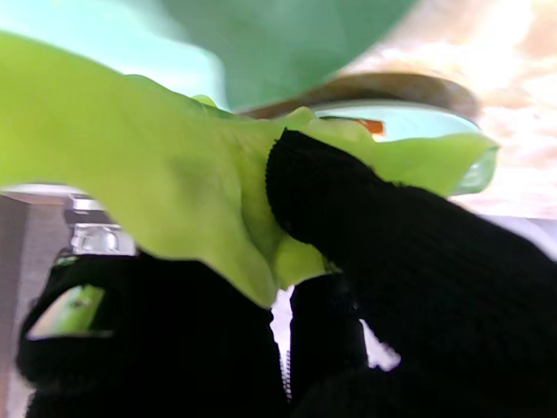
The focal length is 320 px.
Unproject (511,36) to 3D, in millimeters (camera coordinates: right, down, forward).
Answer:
(107, -79, 151)

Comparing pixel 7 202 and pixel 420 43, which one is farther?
pixel 7 202

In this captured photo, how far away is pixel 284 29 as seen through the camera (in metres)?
0.126

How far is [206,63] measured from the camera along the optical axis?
0.464 ft

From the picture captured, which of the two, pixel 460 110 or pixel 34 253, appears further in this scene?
pixel 34 253

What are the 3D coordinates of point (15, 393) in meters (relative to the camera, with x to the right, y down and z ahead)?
(-0.303, 0.214, 0.342)

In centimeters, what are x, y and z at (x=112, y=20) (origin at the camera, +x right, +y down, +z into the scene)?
(-6.3, -7.1, 11.5)

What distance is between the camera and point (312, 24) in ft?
0.405

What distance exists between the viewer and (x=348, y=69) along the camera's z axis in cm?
17.5

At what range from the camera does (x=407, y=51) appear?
0.161 metres

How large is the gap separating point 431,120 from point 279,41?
0.396ft

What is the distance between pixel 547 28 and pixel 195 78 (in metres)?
0.161

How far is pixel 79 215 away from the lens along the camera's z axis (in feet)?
1.270

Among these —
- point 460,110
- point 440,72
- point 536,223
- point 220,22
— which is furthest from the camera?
point 536,223

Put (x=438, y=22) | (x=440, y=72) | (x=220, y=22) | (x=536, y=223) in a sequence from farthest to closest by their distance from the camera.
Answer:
1. (x=536, y=223)
2. (x=440, y=72)
3. (x=438, y=22)
4. (x=220, y=22)

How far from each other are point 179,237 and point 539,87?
22.6 centimetres

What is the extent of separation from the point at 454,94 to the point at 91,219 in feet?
1.334

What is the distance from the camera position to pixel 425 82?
190 mm

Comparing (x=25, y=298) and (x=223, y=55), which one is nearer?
(x=223, y=55)

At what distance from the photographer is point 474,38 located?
152 mm

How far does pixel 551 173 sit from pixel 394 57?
328mm

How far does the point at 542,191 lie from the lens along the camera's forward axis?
18.34 inches

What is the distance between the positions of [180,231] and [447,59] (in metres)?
0.165
